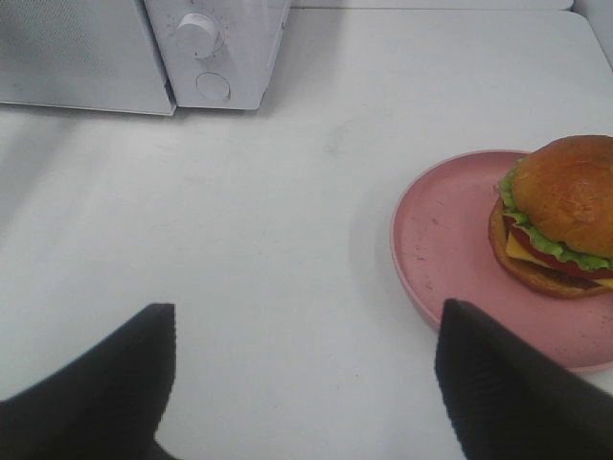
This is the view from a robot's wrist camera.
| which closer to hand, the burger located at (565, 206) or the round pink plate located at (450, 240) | The burger |
